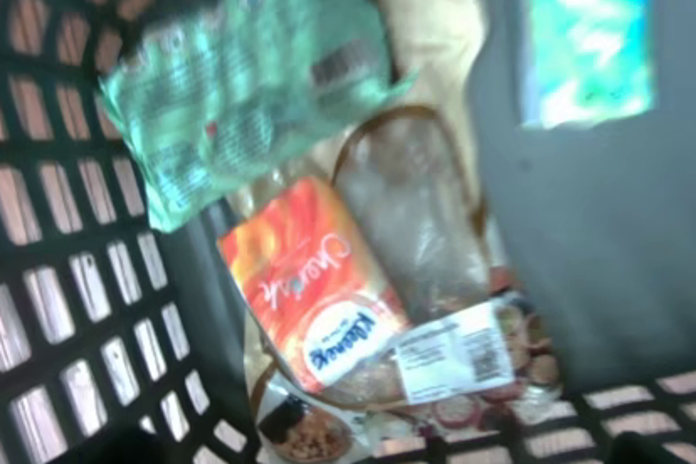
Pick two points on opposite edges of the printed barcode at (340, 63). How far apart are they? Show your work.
Physical span ≈ 2.3 cm
Edge pixels: (313, 79), (365, 49)
Span in pixels = √((365 - 313)² + (79 - 49)²) = 60 px
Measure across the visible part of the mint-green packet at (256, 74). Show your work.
Physical span ≈ 11.4 cm
Edge pixels: (130, 148), (374, 6)
Span in pixels = √((374 - 130)² + (148 - 6)²) = 282 px
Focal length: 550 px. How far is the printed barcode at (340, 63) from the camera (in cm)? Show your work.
Distance = focal length · physical span / span in pixels = 550 · 2.3 / 60 = 21.1 cm
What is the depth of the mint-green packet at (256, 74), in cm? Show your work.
Distance = focal length · physical span / span in pixels = 550 · 11.4 / 282 = 22.2 cm
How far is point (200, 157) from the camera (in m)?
0.22
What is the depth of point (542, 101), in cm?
23.1
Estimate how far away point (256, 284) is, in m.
0.22
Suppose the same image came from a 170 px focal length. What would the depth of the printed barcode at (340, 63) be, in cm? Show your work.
Distance = focal length · physical span / span in pixels = 170 · 2.3 / 60 = 6.5 cm
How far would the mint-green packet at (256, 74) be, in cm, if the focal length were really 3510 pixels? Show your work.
Distance = focal length · physical span / span in pixels = 3510 · 11.4 / 282 = 141.9 cm
